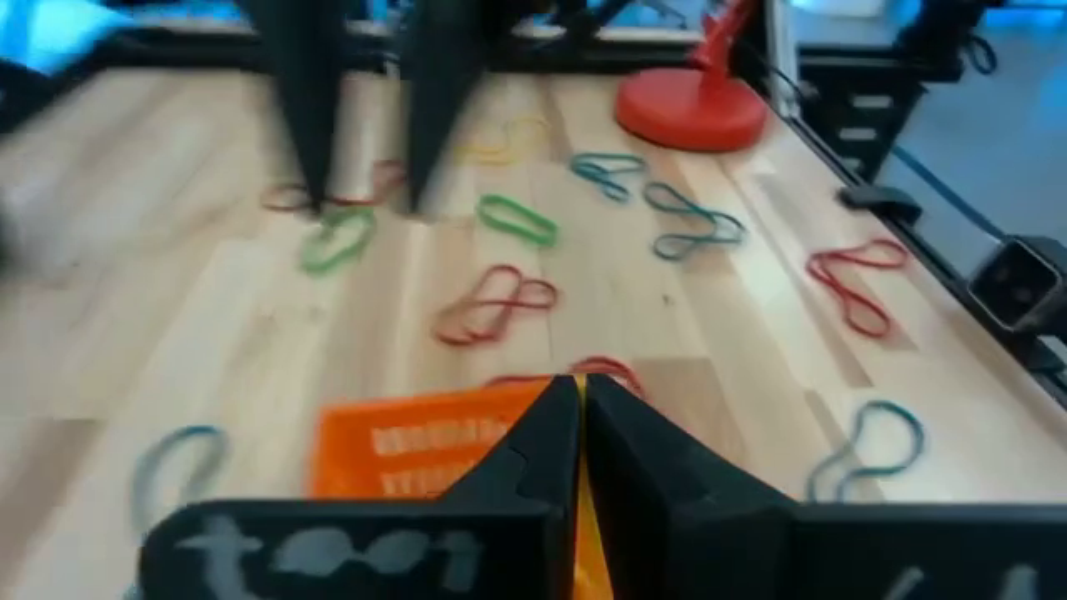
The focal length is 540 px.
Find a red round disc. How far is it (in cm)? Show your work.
Location: (691, 110)
Edge pixels: (618, 100), (765, 119)
Size in the image = sqrt((765 - 618)^2 + (119 - 100)^2) = 148 px
Real size ≈ 14.2 cm
Depth = focal length * real size / size in the image = 540 * 14.2 / 148 = 51.8 cm
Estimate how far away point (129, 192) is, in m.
0.408
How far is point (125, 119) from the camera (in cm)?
49.8
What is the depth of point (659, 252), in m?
0.382
